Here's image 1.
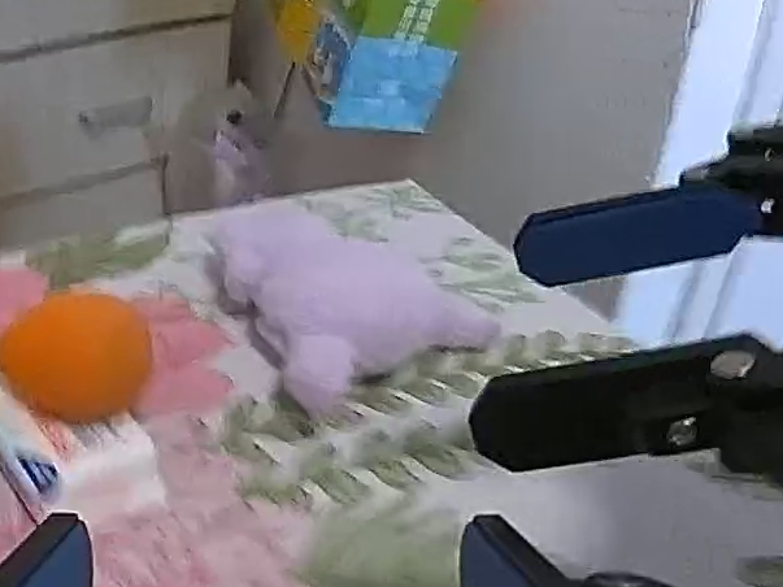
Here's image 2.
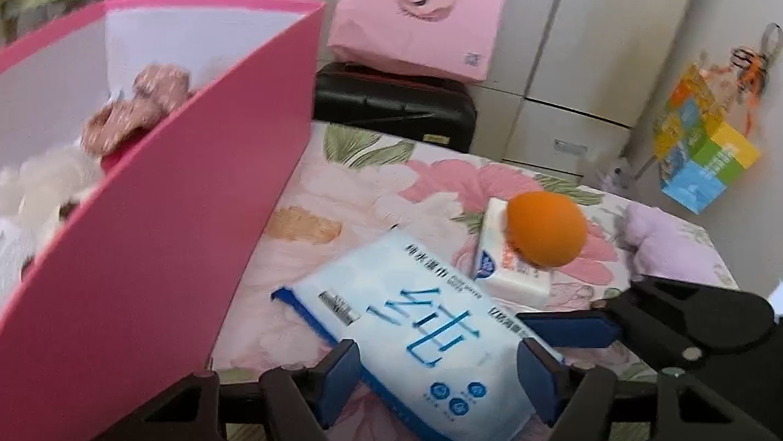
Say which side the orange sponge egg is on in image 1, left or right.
left

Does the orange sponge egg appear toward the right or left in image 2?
right

